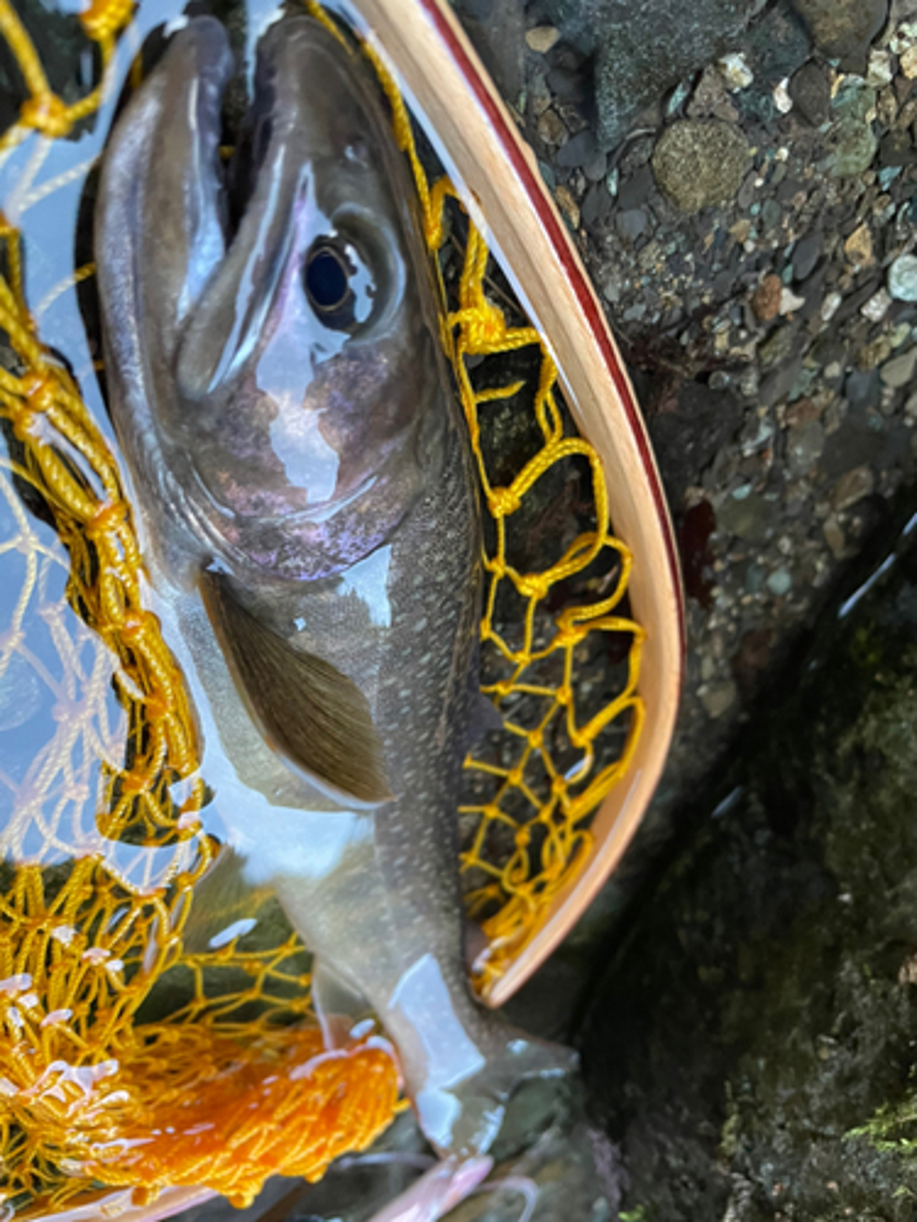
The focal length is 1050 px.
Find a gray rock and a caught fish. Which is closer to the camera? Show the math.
Gray rock: at (700, 162), depth ~ 33.3 cm
Caught fish: at (311, 526), depth ~ 28.5 cm
Comparison: 28.5 < 33.3
Closer: caught fish
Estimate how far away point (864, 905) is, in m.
0.440
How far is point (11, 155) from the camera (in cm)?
25.0
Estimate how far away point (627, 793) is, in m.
0.434
